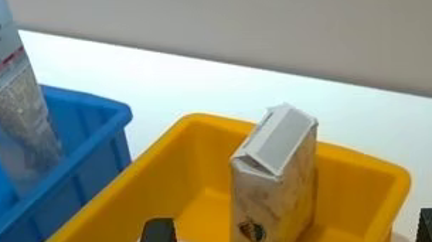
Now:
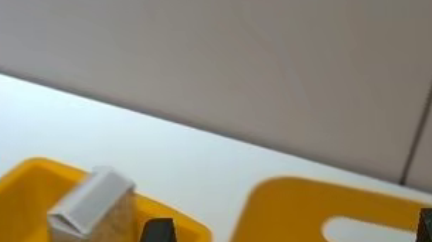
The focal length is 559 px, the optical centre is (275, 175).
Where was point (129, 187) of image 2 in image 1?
[313, 125]
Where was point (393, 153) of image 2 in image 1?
out of view
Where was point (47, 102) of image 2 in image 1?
[188, 68]
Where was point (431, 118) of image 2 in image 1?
out of view
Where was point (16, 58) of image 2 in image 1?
[152, 28]
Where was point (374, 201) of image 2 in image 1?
out of view
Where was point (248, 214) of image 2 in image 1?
out of view
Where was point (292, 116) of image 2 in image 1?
out of view
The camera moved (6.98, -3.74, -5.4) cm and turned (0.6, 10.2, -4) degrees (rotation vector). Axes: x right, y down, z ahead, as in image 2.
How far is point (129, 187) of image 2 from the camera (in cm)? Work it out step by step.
Same point in image 1: (313, 125)
Lens distortion: small
Corrected for the turn = (313, 125) rotated by (-0.6, -10.2, 4) degrees = (216, 130)
Shift in x = 216 − 129 = 87 px
Pixels from centre = 216 − 275 = -59 px
Depth = (focal length × move right − pixels from centre × move ahead) / shift = (559 × 6.98 − (-59) × (-5.4)) / 87 = (3901.82 − 318.6) / 87 = 3583.22 / 87 = 41.2 cm
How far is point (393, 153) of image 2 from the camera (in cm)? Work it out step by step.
Same point in image 1: out of view, so can't triangulate
Estimated depth ≈ 58.5 cm
